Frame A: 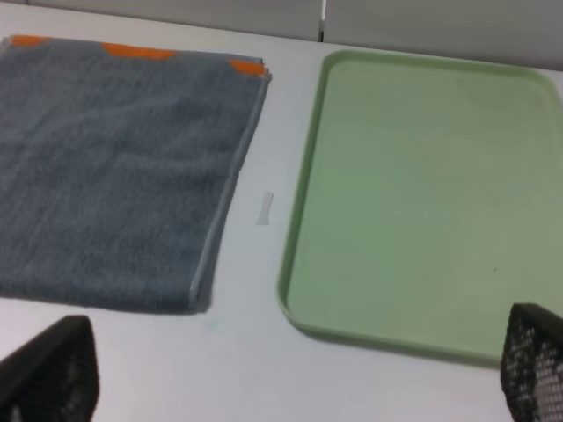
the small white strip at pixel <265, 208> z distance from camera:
48cm.
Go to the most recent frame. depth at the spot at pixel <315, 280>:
43cm.
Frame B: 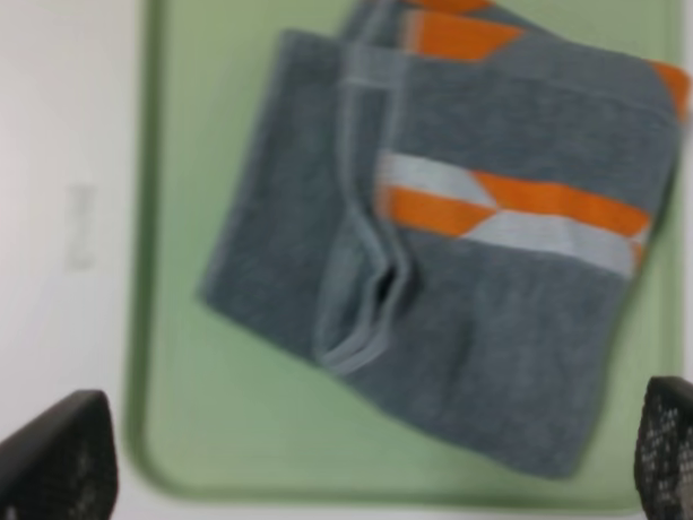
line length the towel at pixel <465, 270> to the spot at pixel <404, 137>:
6cm.
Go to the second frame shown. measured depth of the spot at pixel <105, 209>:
31cm.
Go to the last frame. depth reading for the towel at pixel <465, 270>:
30cm.
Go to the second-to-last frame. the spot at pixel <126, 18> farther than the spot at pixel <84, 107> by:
11cm.
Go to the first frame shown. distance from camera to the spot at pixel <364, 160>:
52cm.
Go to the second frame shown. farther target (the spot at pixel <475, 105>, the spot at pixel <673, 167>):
The spot at pixel <673, 167>.
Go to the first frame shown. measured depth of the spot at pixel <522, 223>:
48cm.
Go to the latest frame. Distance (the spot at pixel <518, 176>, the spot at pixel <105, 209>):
19cm.
